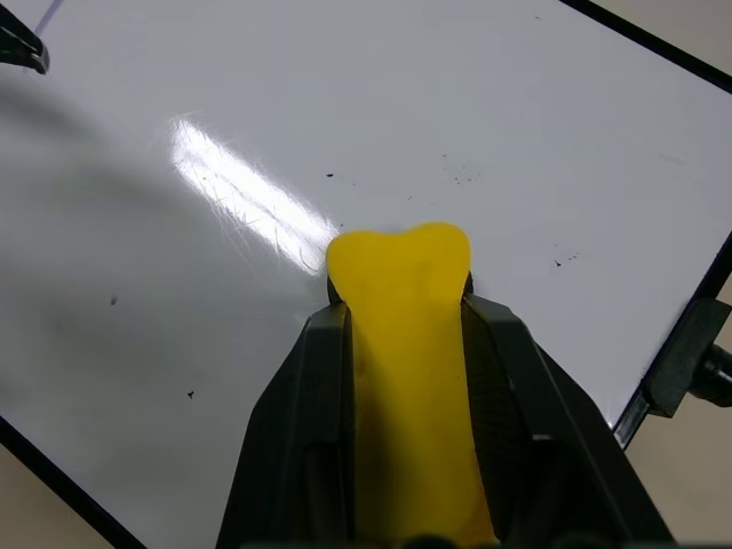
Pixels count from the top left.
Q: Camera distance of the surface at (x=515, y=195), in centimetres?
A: about 12.0 cm
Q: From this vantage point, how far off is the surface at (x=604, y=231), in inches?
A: about 4.5 in
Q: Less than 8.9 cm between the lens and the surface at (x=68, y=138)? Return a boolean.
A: false
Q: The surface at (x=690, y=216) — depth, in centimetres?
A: about 11.4 cm
